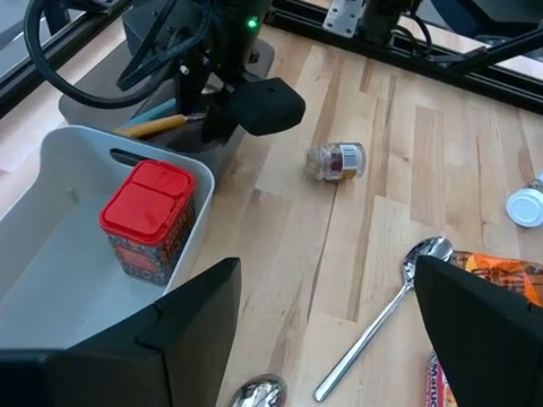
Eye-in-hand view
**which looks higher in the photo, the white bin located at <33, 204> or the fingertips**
In the photo, the white bin located at <33, 204> appears higher than the fingertips.

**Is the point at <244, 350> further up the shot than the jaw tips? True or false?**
False.

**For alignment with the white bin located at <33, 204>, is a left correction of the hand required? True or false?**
True.

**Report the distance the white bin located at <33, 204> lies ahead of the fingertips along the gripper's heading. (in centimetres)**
The axial distance from the jaws to the white bin located at <33, 204> is 17.1 centimetres.

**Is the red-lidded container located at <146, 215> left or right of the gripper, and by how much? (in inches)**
The TCP must translate sideways to align with the red-lidded container located at <146, 215>, by 4.5 inches to the left.

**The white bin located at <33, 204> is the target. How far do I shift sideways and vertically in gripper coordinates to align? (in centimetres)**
To center the white bin located at <33, 204> on the tool axis, the gripper moves 21.7 centimetres to the left and 4.0 centimetres down.

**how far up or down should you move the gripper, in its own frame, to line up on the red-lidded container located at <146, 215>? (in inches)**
The up/down offset of the red-lidded container located at <146, 215> from the tool axis, in gripper coordinates, is 1.4 inches down.

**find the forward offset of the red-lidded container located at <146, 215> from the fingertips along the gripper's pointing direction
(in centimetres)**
Projected onto the approach axis, the distance from the fingertips to the red-lidded container located at <146, 215> comes to 13.9 centimetres.

